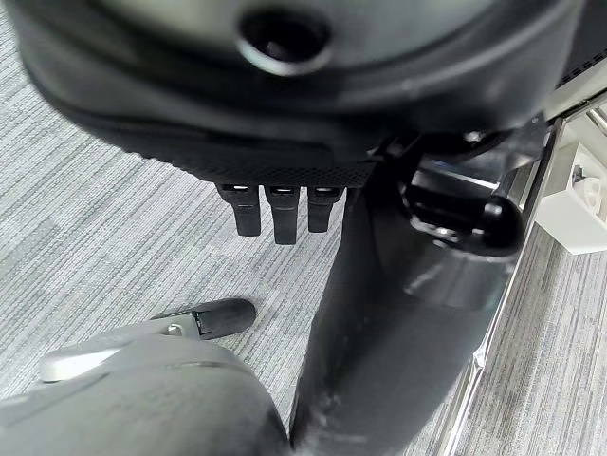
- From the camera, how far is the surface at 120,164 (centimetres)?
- 58 centimetres.
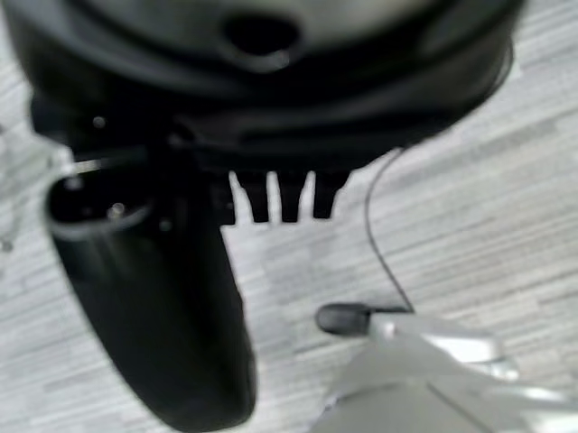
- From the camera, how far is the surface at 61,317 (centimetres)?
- 84 centimetres.
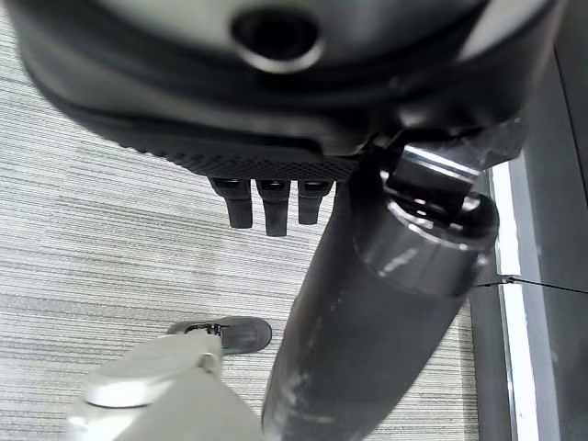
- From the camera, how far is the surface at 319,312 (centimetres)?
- 8 centimetres.
